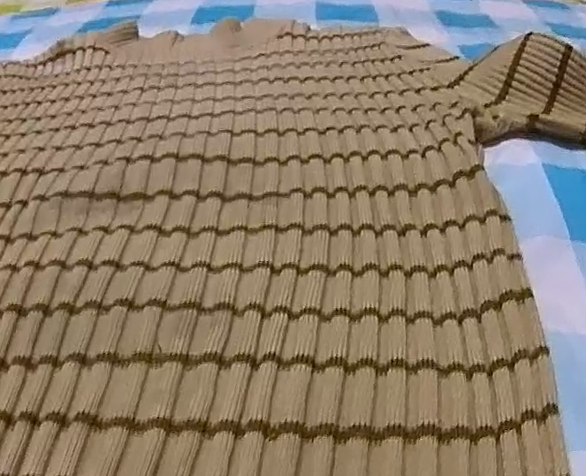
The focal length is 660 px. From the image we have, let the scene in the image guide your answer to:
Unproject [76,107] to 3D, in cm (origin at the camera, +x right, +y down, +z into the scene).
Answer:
(-13.7, -8.8, 40.6)

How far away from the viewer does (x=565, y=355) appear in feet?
0.749

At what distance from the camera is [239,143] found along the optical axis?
0.339 m

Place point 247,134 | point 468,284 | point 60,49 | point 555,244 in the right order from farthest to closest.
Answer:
point 60,49 → point 247,134 → point 555,244 → point 468,284

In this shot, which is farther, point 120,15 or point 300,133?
point 120,15

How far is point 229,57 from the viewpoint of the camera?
1.549 ft

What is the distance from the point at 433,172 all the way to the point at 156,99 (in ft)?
0.603

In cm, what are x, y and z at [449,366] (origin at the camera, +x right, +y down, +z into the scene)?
(5.3, 4.2, 21.6)

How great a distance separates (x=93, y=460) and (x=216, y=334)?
0.063 metres

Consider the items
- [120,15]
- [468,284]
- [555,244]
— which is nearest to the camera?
[468,284]

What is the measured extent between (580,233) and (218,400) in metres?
0.184

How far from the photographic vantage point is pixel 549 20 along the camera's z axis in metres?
0.601

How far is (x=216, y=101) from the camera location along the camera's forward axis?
0.394 meters

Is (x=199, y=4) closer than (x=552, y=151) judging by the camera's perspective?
No

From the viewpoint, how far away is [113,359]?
22.2cm

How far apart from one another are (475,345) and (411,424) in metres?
0.043

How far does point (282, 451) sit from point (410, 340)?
66 mm

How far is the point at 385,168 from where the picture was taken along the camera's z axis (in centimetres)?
31.9

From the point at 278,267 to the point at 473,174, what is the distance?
10.4 centimetres

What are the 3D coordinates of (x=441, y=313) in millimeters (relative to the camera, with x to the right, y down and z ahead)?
(55, 27, 239)

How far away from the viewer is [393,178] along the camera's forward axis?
0.308 m

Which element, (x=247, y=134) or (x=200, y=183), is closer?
(x=200, y=183)

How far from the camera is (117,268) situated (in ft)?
0.869
